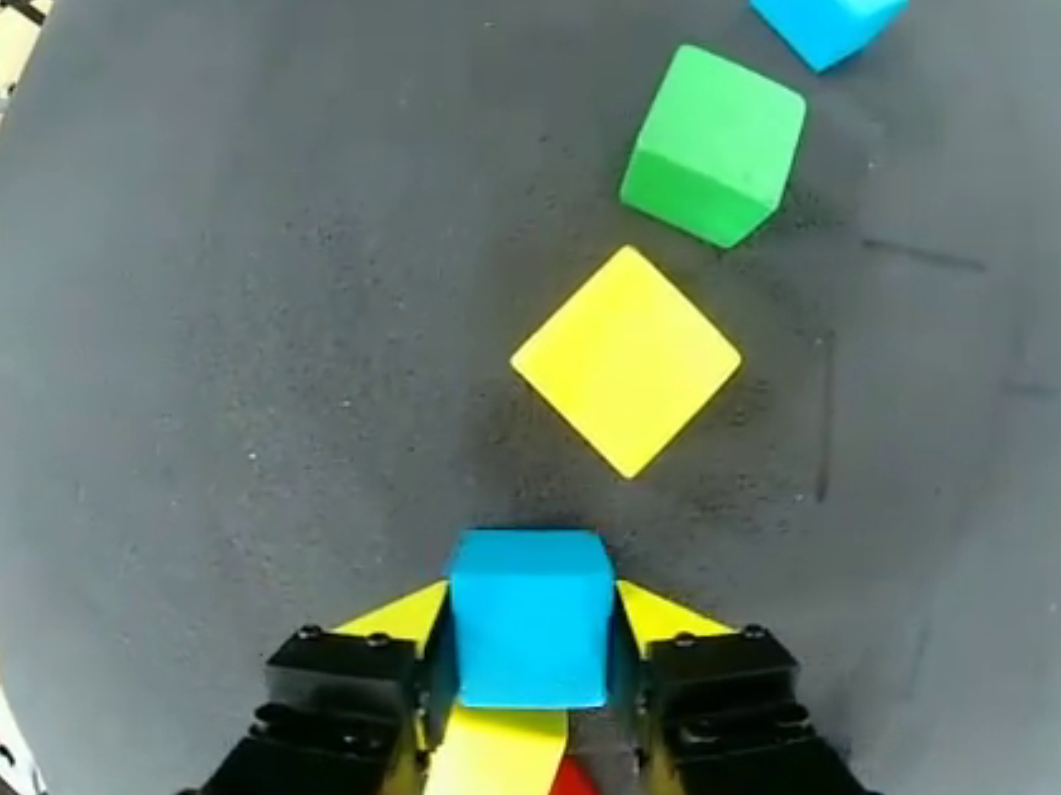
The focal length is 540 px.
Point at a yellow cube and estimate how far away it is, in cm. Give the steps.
Position in the image: (627, 362)
Endpoints: (567, 300), (687, 420)
Size in pixels = √((687 - 567)² + (420 - 300)²) = 170 px
Actual size ≈ 2.9 cm
Distance = focal length × actual size / size in pixels = 540 × 2.9 / 170 = 9.2 cm
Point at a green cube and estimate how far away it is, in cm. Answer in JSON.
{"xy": [713, 155], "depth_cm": 9.0}
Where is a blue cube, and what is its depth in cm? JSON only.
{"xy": [531, 591], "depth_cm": 8.9}
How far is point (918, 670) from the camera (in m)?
0.121
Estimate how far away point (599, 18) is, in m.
0.119
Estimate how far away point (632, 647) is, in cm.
7.9
